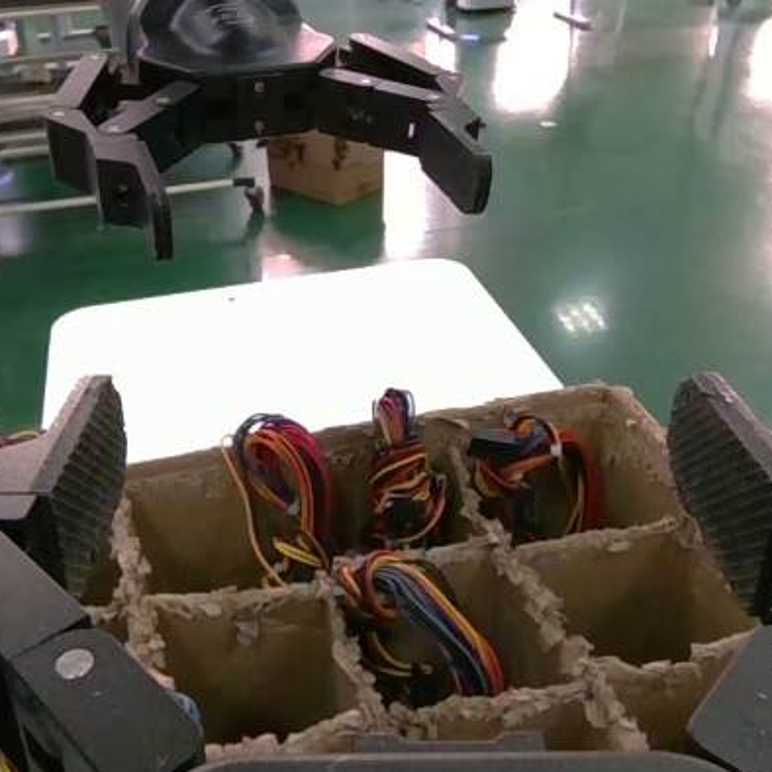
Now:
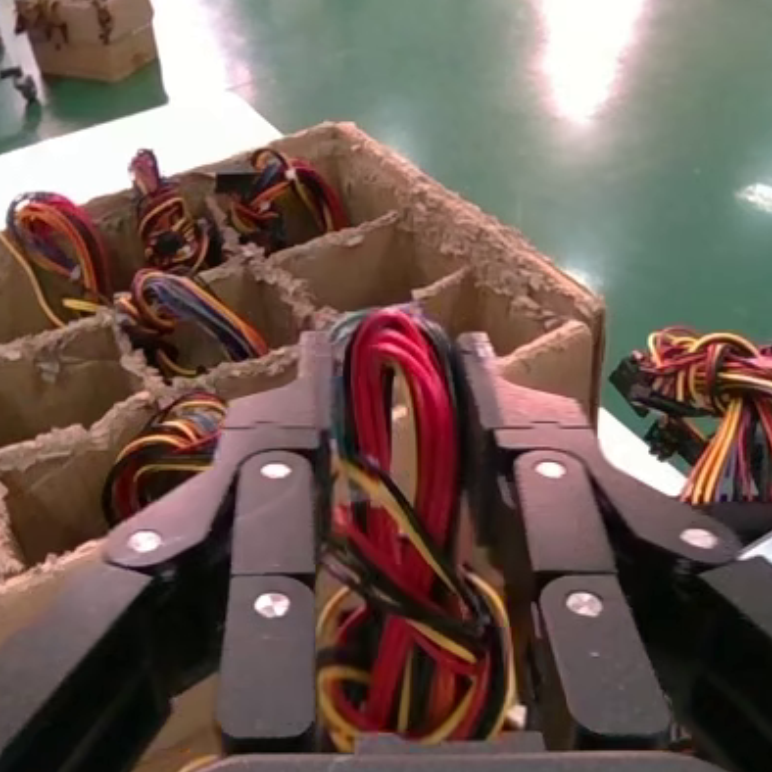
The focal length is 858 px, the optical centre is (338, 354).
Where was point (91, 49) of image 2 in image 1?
[321, 172]
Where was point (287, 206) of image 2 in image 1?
[541, 479]
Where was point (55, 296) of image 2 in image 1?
[266, 530]
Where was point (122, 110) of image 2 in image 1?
[341, 236]
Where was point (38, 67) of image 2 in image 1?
[269, 180]
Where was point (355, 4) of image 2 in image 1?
[585, 165]
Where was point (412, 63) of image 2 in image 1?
[636, 233]
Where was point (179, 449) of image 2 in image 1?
out of view
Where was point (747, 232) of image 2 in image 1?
out of view
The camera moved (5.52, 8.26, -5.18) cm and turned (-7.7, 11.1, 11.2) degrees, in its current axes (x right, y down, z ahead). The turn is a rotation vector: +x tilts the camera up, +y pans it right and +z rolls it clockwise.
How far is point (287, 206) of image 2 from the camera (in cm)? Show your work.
In image 1: (541, 479)
Lens distortion: small
Corrected for the turn = (541, 479) rotated by (7.7, -11.1, -11.2) degrees = (379, 337)
Shift in y = 337 − 206 = 131 px
Pixels from centre = 337 − 354 = -17 px
Depth = (focal length × move down − pixels from centre × move ahead) ÷ shift = (858 × 8.26 − (-17) × (-5.18)) ÷ 131 = (7087.08 − 88.06) ÷ 131 = 6999.02 ÷ 131 = 53.4 cm
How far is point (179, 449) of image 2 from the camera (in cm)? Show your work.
In image 1: out of view, so can't triangulate
Depth ≈ 37.7 cm
